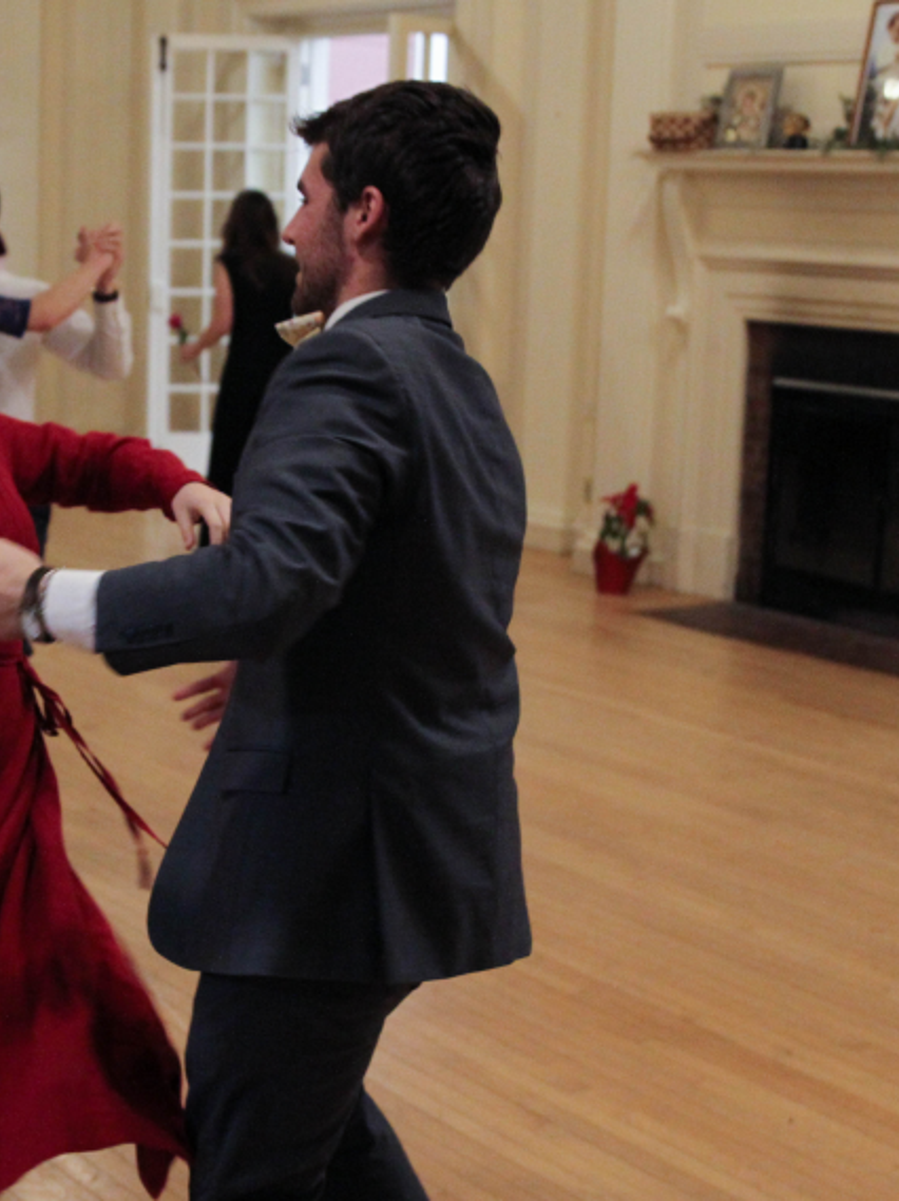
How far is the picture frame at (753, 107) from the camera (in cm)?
717.6
